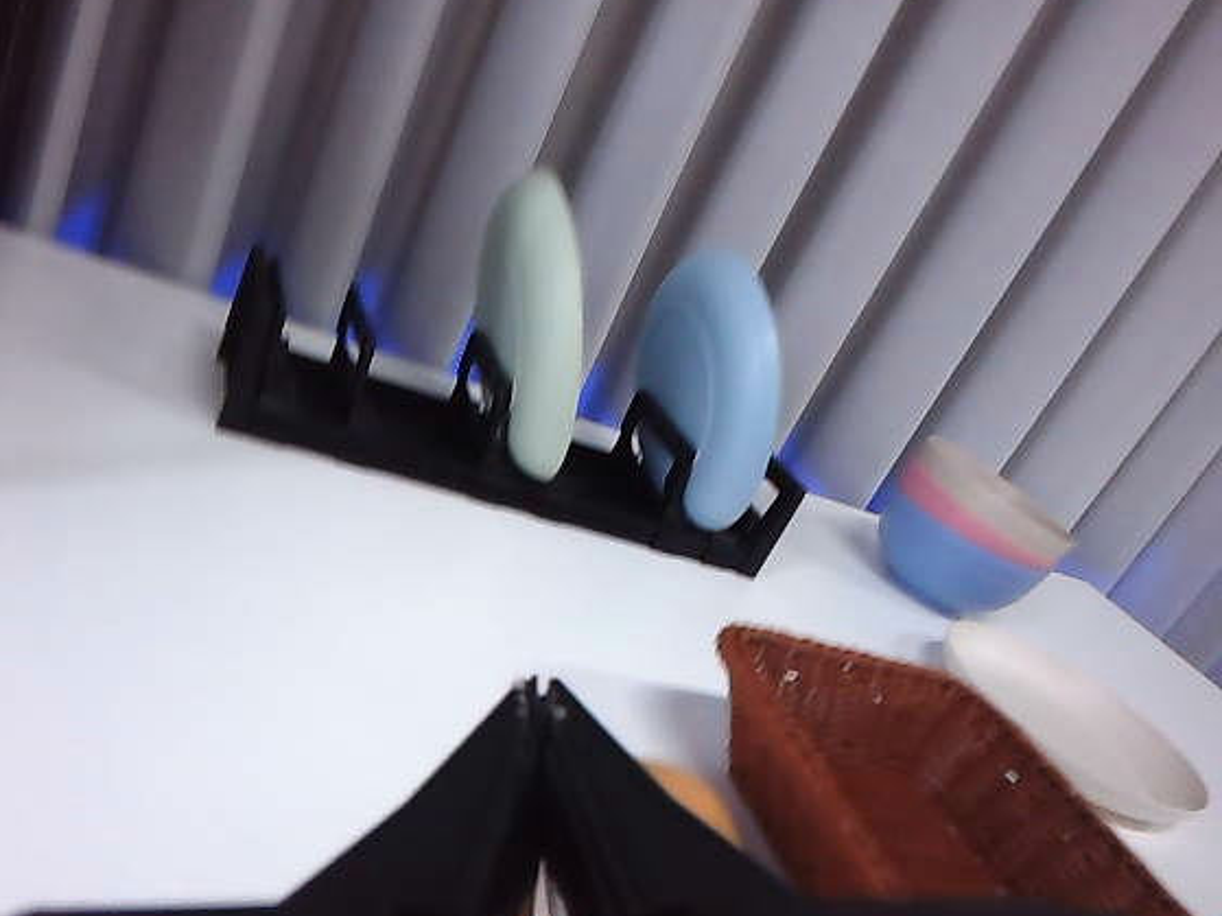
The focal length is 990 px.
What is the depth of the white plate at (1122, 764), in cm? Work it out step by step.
Physical span ≈ 19.7 cm
Edge pixels: (968, 621), (1179, 818)
Apparent span = √((1179 − 968)² + (818 − 621)²) = 289 px
Depth = focal length × physical span / apparent span = 990 × 19.7 / 289 = 67.5 cm
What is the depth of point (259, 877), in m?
0.329
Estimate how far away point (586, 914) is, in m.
0.089
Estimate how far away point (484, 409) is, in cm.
66.5
